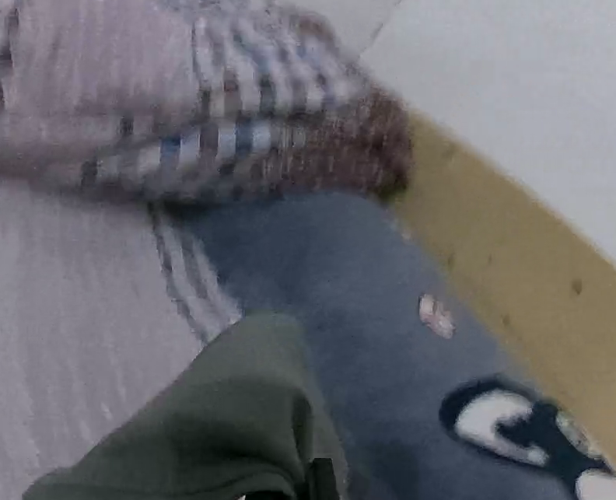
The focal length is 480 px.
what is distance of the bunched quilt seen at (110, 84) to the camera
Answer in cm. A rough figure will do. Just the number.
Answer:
50
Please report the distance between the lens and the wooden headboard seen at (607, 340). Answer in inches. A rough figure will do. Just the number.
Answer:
24
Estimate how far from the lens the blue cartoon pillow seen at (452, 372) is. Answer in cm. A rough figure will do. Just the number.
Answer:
51
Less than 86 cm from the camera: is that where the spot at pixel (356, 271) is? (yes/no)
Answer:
Yes
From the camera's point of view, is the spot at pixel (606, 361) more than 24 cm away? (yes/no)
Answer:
Yes
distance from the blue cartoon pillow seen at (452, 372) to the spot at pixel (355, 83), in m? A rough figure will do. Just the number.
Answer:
0.46
